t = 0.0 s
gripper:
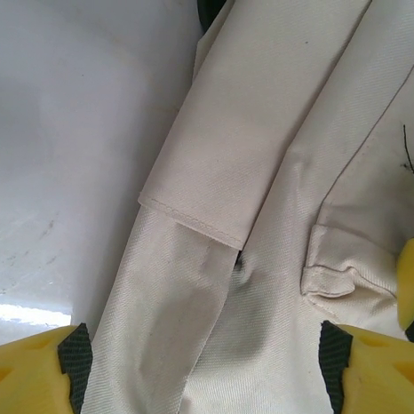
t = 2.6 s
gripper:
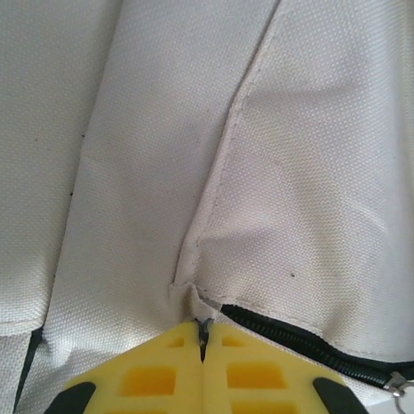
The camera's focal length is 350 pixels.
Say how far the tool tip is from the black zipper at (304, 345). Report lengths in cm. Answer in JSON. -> {"estimate_cm": 5.2}
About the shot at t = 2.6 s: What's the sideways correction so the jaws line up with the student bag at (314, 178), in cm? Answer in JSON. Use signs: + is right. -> {"right_cm": 3.6}
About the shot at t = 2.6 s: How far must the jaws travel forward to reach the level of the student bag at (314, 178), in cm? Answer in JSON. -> {"estimate_cm": 3.9}
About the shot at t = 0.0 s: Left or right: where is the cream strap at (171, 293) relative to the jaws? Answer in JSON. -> {"estimate": "left"}
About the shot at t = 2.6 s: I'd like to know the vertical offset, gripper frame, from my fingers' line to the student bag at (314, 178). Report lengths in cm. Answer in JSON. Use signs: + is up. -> {"up_cm": 3.3}
